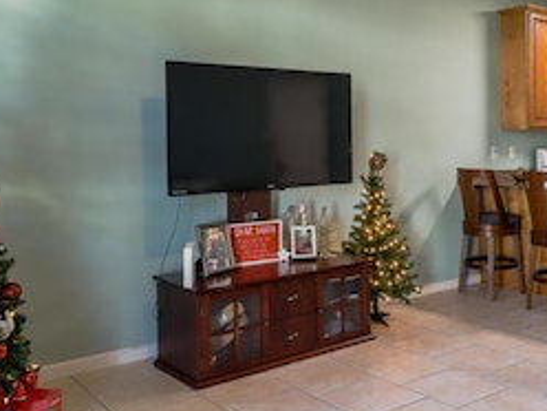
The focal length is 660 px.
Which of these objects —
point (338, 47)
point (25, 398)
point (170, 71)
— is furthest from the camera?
point (338, 47)

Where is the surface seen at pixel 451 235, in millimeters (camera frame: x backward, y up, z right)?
(-5429, -255, 1509)

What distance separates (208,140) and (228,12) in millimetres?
904

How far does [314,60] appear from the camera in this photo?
15.0 ft

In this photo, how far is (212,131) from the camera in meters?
3.94

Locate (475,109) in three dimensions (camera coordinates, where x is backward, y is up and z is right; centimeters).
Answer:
(-547, 83, 175)

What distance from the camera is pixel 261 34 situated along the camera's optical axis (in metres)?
4.37

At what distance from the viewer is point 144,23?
402cm

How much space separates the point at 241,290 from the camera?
3679 mm

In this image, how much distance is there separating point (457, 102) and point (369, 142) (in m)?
1.03

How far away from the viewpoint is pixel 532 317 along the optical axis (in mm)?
4456

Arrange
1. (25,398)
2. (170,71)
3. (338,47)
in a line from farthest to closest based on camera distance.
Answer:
1. (338,47)
2. (170,71)
3. (25,398)

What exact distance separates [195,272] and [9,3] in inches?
65.4

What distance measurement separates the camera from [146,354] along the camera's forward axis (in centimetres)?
415

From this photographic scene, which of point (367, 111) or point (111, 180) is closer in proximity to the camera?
point (111, 180)

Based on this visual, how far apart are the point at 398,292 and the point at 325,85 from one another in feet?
4.96

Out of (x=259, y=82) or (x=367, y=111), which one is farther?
(x=367, y=111)

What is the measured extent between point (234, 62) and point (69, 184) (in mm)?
1221

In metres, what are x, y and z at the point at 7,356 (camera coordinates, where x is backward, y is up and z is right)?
(-2.92, -0.58, -0.99)

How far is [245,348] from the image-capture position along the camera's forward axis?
3.76 m

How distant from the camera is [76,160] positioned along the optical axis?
388 cm

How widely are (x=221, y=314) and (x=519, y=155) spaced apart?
3.50 m

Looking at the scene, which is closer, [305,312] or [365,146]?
[305,312]
